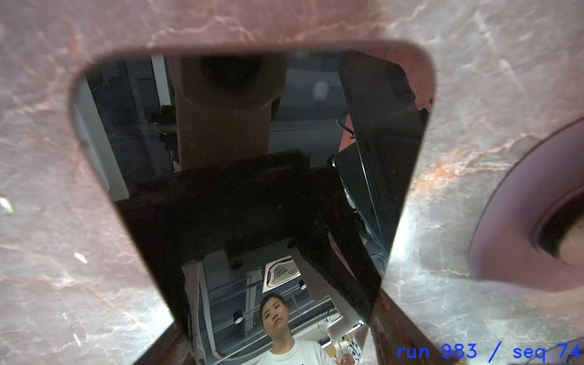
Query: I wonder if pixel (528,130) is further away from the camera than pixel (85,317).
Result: No.
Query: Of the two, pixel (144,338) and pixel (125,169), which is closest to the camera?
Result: Pixel (125,169).
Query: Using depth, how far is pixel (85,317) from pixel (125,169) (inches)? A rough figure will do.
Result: 3 in.
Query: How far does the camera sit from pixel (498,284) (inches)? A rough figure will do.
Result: 4 in.
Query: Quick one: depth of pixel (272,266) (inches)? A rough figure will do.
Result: 3 in.
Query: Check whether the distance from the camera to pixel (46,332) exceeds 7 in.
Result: No.
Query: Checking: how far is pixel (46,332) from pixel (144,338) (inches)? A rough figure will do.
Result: 2 in.
